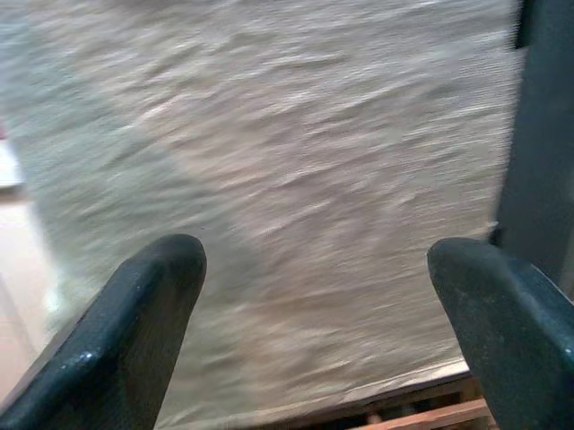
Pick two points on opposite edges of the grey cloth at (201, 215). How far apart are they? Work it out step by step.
Real span ~ 29.1 cm
Edges: (39, 215), (489, 215)
Apparent span = 489 - 39 = 450 px
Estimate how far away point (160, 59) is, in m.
0.193
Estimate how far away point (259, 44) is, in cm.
19.6
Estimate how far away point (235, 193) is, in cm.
22.2
